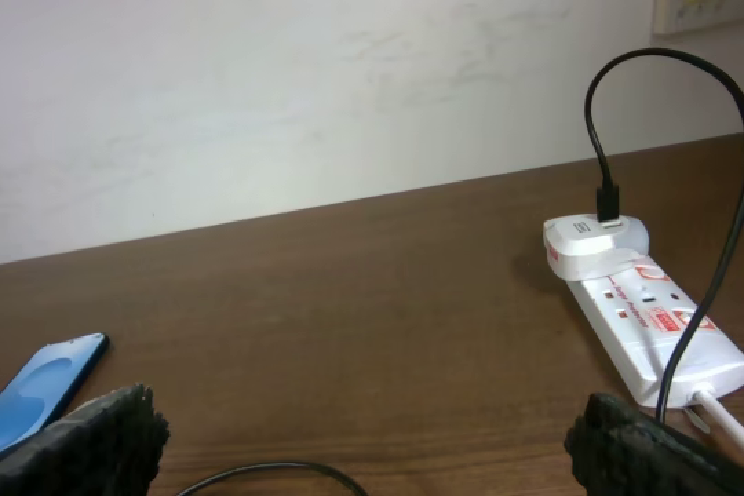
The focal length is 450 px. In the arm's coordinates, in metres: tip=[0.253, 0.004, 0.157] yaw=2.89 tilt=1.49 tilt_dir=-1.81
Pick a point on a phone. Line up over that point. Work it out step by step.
Phone: at (31, 404)
Spot straight below the gripper: below the picture
Error right in the picture: about -0.327 m
Error up in the picture: about 0.194 m
Picture right, in the arm's axes = (cos(yaw), sin(yaw)) = (cos(2.89), sin(2.89)) = (-0.969, 0.249)
Picture up, in the arm's axes = (-sin(yaw), cos(yaw)) = (-0.249, -0.969)
Move = error right * picture right + error up * picture up = -0.327 * (-0.969, 0.249) + 0.194 * (-0.249, -0.969) = (0.269, -0.269) m
Target = tip + move = (0.253, 0.004) + (0.269, -0.269) = (0.522, -0.265) m
Distance to move = sqrt(0.269^2 + (-0.269)^2) = 0.380 m
Lined up to begin with (within 0.02 m)? 0.380 >= 0.02, so no
